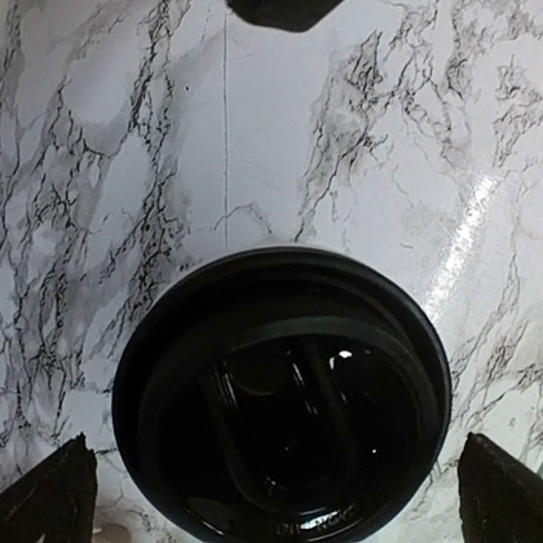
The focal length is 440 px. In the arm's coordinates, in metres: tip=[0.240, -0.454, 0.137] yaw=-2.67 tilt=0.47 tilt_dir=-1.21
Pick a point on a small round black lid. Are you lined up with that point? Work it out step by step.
Small round black lid: pixel (282, 404)
Where the gripper would land: (275, 466)
Error right in the picture ≈ 0.001 m
Error up in the picture ≈ 0.016 m
Picture right, in the arm's axes = (cos(yaw), sin(yaw)) = (cos(-2.67), sin(-2.67)) = (-0.891, -0.454)
Picture up, in the arm's axes = (-sin(yaw), cos(yaw)) = (0.454, -0.891)
Move = error right × picture right + error up × picture up = 0.001 × (-0.891, -0.454) + 0.016 × (0.454, -0.891) = (0.006, -0.015) m
Target = tip + move = (0.240, -0.454) + (0.006, -0.015) = (0.246, -0.469) m
Distance to move = √(0.006² + (-0.015)²) = 0.016 m
Lined up (within 0.02 m)? 0.016 < 0.02, so yes
